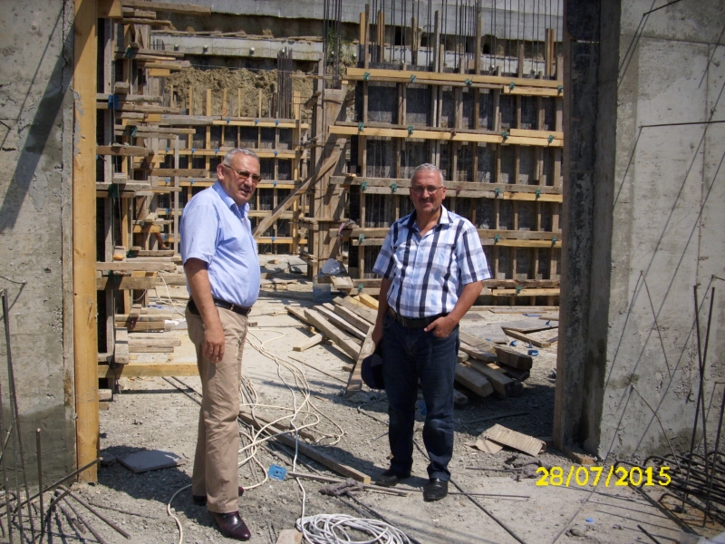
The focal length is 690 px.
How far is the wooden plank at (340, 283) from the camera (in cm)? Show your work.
Edge pixels: (331, 283), (353, 283)
Real size ~ 35.7 cm
Size in pixels = 353 - 331 = 22 px
Distance = focal length * real size / size in pixels = 690 * 35.7 / 22 = 1119.7 cm
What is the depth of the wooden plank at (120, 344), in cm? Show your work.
Edge pixels: (122, 327), (120, 364)
Real size ~ 34.5 cm
Size in pixels = sqrt((122 - 120)**2 + (364 - 327)**2) = 37 px
Distance = focal length * real size / size in pixels = 690 * 34.5 / 37 = 643.4 cm
